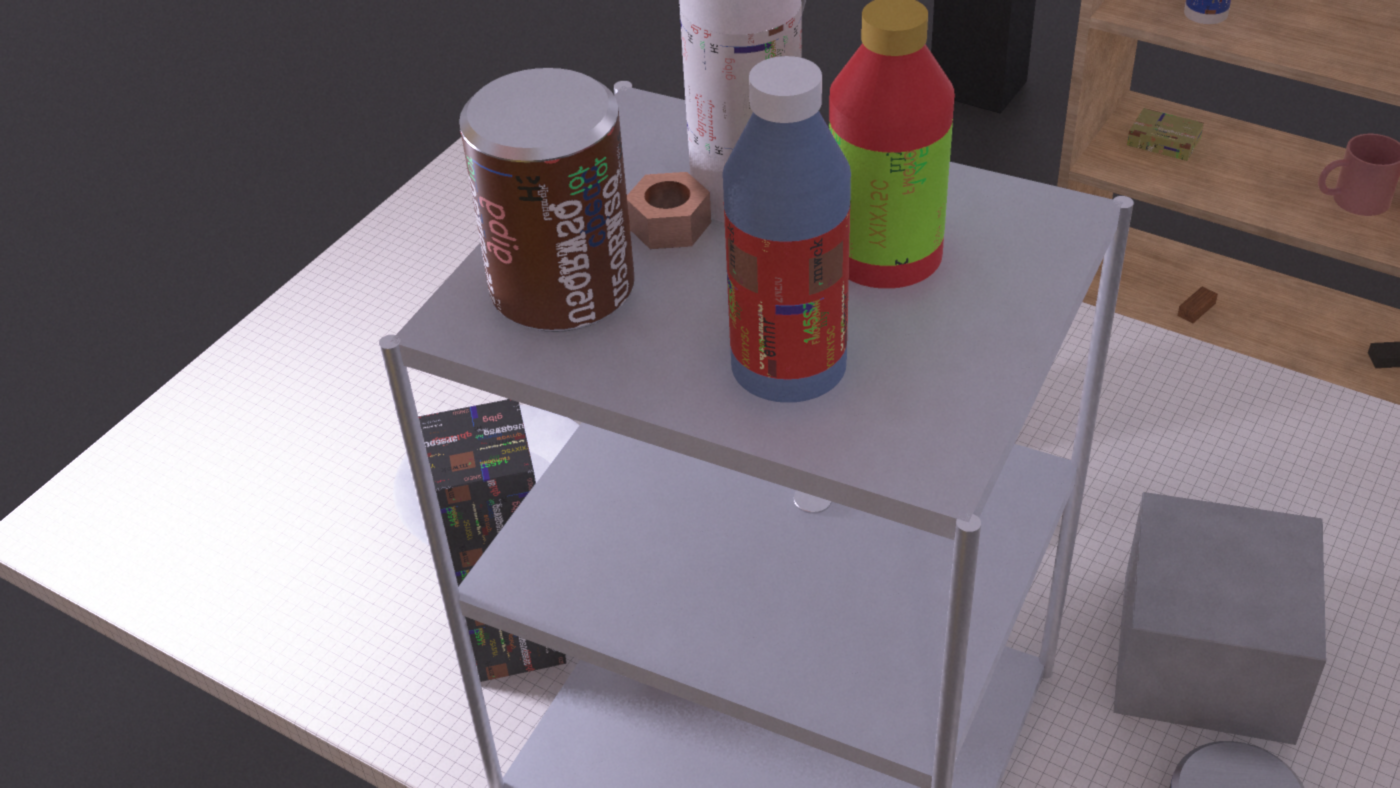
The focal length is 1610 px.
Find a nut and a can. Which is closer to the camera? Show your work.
Nut: pixel (669, 210), depth ~ 83.2 cm
Can: pixel (550, 197), depth ~ 73.7 cm
Comparison: 73.7 < 83.2
Answer: can
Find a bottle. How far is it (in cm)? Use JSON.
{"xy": [894, 146], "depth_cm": 75.1}
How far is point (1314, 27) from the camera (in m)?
2.205
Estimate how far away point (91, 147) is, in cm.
309.4
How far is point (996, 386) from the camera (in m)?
0.756
